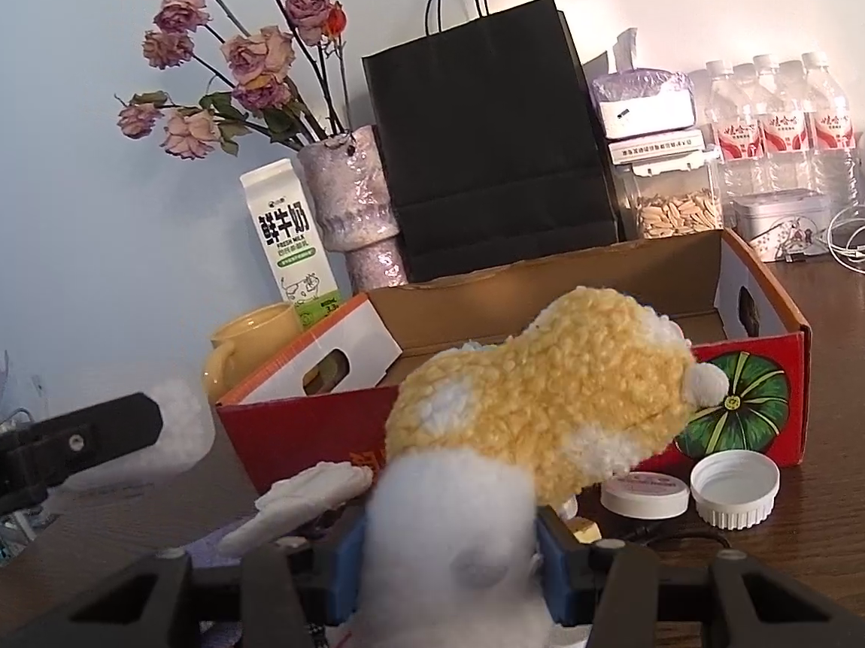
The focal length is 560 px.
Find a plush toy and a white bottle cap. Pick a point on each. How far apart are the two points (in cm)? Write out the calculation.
Plush toy: at (584, 395), depth ≈ 13.6 cm
White bottle cap: at (735, 487), depth ≈ 21.7 cm
Difference across the image ≈ 9.8 cm
Depth difference = 21.7 − 13.6 = 8.1 cm
Straight-line distance = √(difference across the image² + depth difference²) = √(9.8² + 8.1²) = 12.7 cm
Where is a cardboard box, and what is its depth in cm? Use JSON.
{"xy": [705, 280], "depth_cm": 41.6}
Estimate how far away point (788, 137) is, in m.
0.516
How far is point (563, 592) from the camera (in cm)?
9.5
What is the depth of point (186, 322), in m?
1.024
